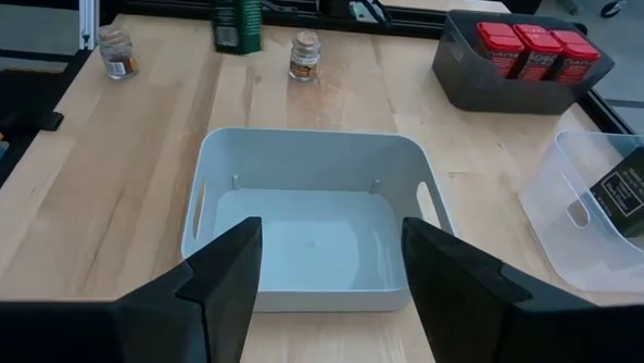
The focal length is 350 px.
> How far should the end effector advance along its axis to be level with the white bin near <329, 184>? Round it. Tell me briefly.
24 cm from the fingertips.
